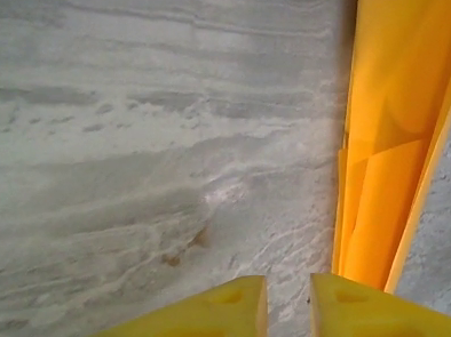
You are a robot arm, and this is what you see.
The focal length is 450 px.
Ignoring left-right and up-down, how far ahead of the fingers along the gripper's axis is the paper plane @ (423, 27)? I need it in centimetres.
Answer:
6.3
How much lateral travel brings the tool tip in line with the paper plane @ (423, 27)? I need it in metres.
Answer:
right by 0.040
